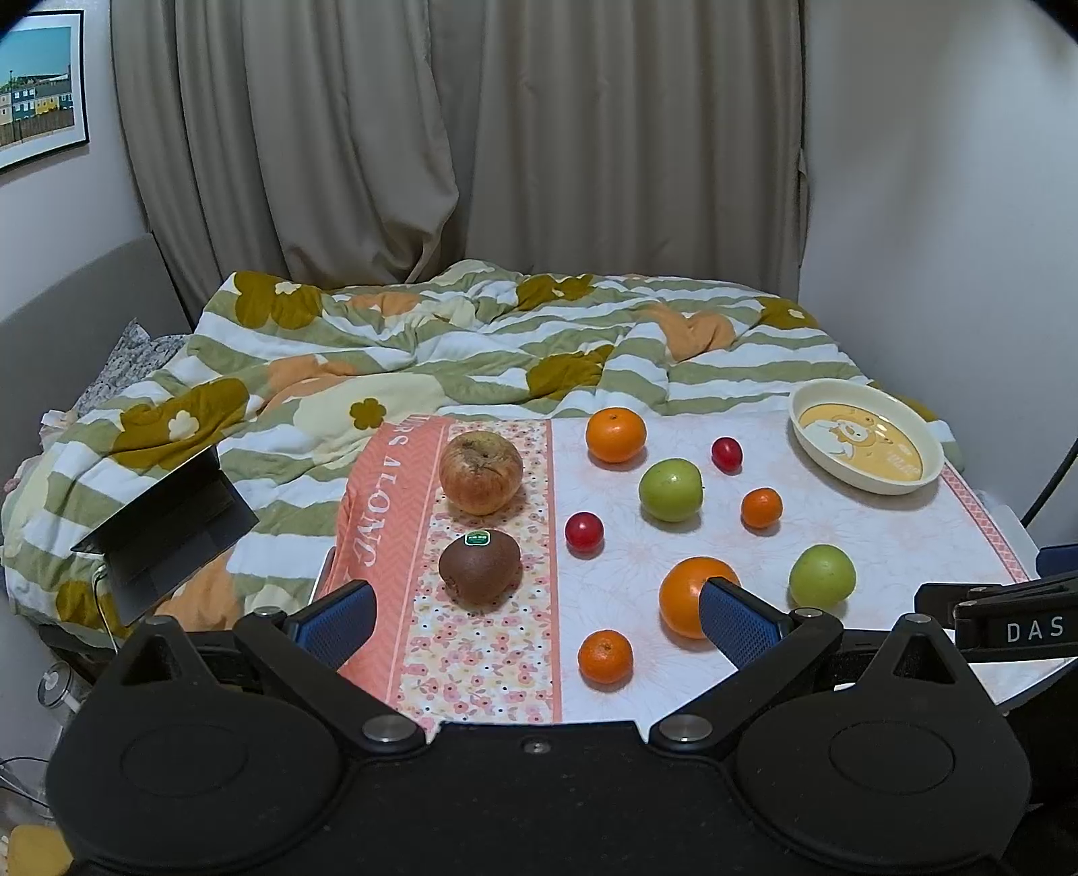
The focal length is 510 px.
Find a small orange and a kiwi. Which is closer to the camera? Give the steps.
Small orange: at (615, 433), depth ≈ 46.5 cm
Kiwi: at (480, 564), depth ≈ 35.2 cm
Comparison: 35.2 < 46.5
Answer: kiwi
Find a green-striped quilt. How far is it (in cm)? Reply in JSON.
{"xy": [286, 375], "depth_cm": 94.4}
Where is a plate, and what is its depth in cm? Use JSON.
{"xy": [866, 436], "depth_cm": 49.9}
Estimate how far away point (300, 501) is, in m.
0.736
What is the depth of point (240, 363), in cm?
99.0
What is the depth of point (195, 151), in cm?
104.3
